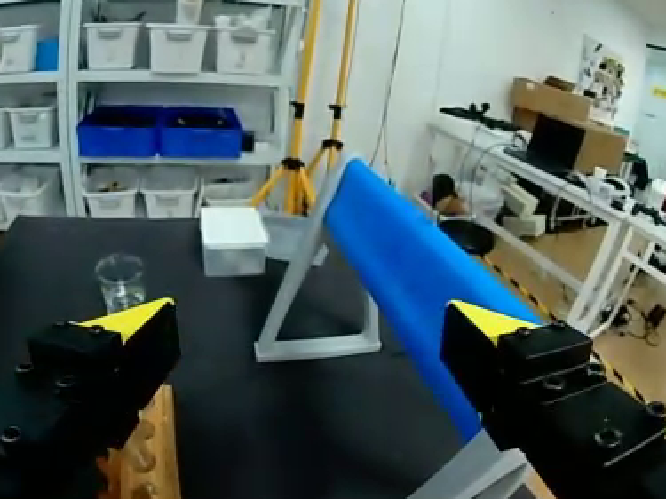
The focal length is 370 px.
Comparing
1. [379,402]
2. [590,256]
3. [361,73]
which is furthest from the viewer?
[590,256]

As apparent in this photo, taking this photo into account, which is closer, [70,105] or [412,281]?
[412,281]

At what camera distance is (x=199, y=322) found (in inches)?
19.58

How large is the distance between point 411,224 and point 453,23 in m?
2.862

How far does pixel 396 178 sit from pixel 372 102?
2.208 feet

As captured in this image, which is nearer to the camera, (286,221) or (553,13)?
(286,221)

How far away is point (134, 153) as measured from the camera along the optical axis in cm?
158.7

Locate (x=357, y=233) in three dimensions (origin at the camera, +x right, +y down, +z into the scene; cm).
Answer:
(2.0, -1.3, 30.5)

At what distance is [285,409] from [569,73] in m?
4.169

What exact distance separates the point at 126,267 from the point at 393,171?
8.493ft

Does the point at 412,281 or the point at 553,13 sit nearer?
the point at 412,281

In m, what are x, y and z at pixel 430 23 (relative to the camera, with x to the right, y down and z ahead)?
(0.753, -1.622, 2.331)

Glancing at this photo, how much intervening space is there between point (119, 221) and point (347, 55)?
1607 millimetres

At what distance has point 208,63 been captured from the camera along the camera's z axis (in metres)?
1.632

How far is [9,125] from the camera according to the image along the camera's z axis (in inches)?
54.73

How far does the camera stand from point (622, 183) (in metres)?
1.377

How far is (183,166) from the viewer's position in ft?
6.619

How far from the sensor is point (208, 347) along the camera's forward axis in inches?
18.16

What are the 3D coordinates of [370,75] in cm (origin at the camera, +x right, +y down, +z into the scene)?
(26.9, -118.3, 236.8)

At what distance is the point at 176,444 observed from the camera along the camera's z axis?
12.90 inches

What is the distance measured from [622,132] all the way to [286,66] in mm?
4644

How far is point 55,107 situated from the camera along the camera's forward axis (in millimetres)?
1453

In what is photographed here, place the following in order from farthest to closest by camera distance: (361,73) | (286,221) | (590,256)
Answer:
(590,256) → (361,73) → (286,221)
